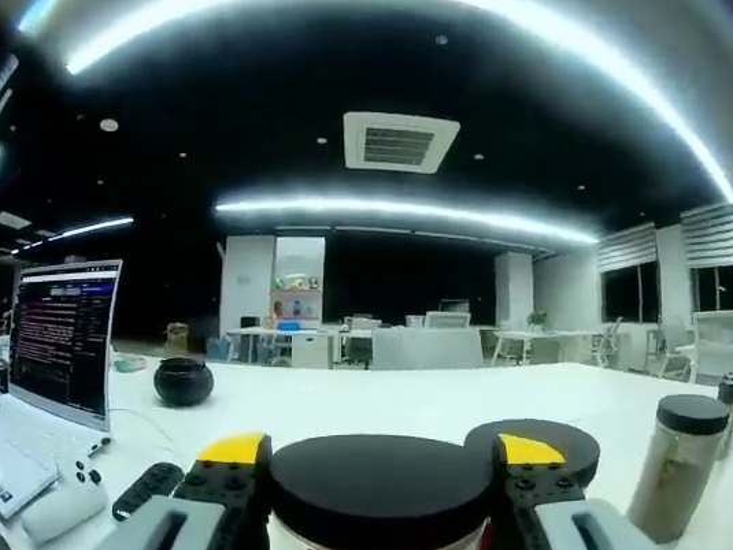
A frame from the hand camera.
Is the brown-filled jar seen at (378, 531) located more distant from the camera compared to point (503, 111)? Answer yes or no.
No

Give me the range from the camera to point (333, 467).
7.5cm

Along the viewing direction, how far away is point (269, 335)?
328.5cm

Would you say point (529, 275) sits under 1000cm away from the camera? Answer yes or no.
Yes

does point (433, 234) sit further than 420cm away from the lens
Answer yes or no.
Yes

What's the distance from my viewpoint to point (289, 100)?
194.0cm

